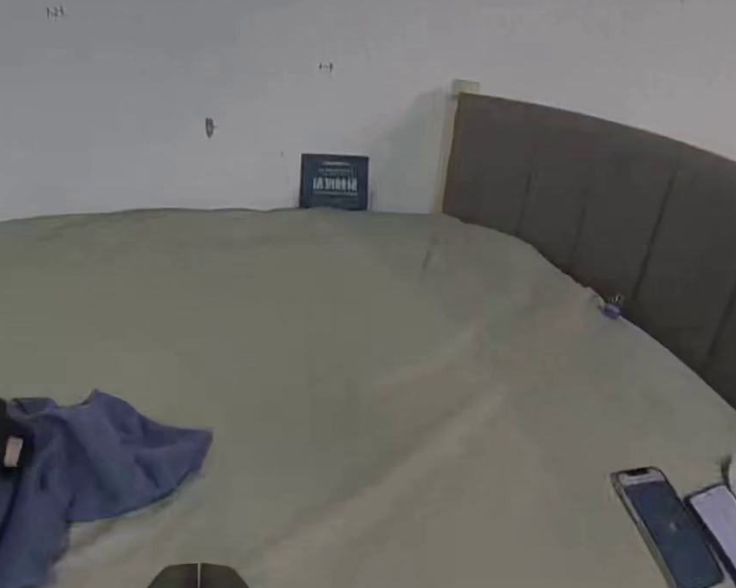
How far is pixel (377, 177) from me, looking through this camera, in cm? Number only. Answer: 125.9
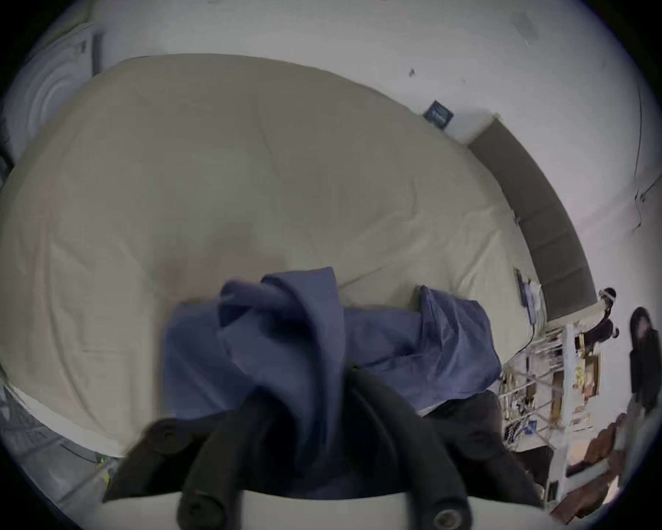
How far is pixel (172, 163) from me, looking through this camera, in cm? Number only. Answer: 21.1
